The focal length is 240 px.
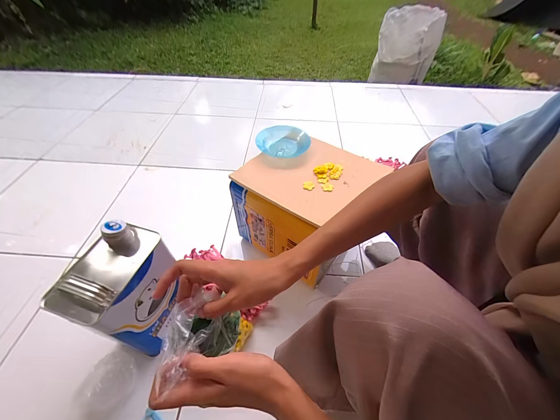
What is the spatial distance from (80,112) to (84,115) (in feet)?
0.058

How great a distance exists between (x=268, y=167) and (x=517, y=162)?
40.1 centimetres

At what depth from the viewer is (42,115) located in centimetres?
111.4

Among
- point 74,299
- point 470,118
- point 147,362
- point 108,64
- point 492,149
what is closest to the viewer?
point 492,149

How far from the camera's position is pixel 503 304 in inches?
12.63

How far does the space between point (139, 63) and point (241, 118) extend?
1.403m

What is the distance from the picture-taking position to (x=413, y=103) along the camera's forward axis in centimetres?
135.0

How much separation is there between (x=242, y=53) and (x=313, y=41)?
740mm

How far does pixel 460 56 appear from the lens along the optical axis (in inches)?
71.89

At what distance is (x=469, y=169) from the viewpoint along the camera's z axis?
237 mm

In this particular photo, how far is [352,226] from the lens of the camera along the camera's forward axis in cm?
27.4

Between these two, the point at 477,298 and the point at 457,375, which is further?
the point at 477,298

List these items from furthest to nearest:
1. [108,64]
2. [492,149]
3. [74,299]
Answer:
1. [108,64]
2. [74,299]
3. [492,149]

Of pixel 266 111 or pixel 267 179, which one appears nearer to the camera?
pixel 267 179

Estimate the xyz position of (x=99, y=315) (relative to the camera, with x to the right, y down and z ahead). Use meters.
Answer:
(-0.264, 0.154, 0.352)

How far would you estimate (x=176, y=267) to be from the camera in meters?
0.251

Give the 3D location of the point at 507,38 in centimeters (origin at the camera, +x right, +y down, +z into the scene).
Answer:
(145.2, -109.1, 153.6)

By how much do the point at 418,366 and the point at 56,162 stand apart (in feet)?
4.042

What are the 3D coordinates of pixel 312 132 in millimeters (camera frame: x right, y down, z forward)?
(155, -374, 1165)

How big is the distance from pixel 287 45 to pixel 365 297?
108.92 inches

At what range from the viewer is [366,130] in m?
1.123

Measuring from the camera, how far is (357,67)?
2.092 m

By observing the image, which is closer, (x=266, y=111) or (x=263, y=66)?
(x=266, y=111)
